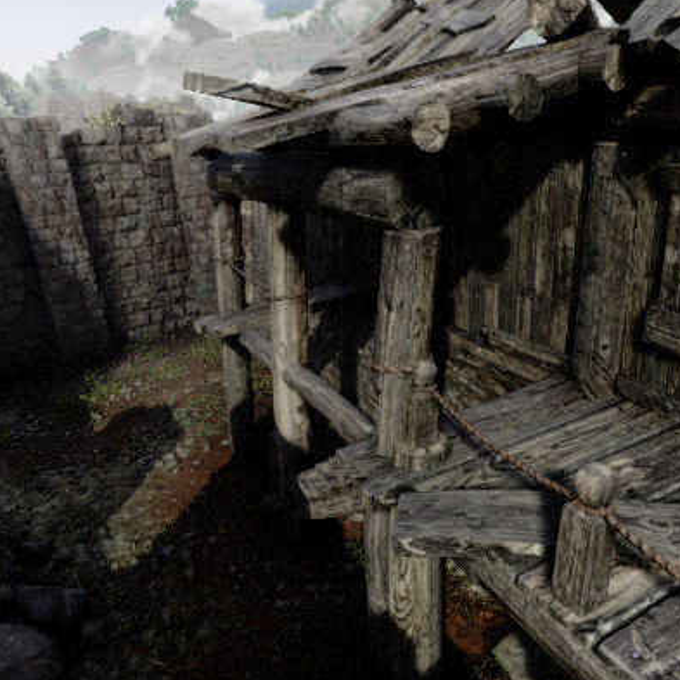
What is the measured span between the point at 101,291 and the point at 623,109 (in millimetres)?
14185

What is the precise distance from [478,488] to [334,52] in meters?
10.8

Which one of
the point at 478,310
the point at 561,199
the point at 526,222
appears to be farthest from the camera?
the point at 478,310

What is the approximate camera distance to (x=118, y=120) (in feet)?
94.9

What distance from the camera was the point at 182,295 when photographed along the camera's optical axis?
56.0ft

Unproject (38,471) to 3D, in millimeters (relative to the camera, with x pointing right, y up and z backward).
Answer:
(-5304, -2293, -9770)

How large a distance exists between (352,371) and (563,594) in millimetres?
6891

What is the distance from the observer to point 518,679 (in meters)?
5.19

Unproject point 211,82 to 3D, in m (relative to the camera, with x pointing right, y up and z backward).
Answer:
(-0.95, 1.92, -3.99)

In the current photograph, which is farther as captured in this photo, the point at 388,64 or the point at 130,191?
the point at 130,191

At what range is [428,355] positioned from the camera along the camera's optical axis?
4.37 metres

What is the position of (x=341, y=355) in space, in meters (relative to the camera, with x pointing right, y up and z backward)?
(0.02, -0.26, -10.02)

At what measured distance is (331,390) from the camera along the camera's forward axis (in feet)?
18.7

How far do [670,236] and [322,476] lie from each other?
12.3 feet

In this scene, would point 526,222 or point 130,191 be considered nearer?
point 526,222

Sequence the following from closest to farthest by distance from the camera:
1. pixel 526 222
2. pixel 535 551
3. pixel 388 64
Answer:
pixel 535 551 → pixel 526 222 → pixel 388 64

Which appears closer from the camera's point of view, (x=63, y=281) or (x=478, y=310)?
(x=478, y=310)

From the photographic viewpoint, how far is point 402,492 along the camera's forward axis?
13.7ft

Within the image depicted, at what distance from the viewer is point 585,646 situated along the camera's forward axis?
293 cm

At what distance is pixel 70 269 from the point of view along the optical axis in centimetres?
1437

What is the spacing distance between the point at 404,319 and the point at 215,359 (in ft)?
35.5

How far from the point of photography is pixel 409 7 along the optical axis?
13.7 metres

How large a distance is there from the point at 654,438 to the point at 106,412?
1053 cm
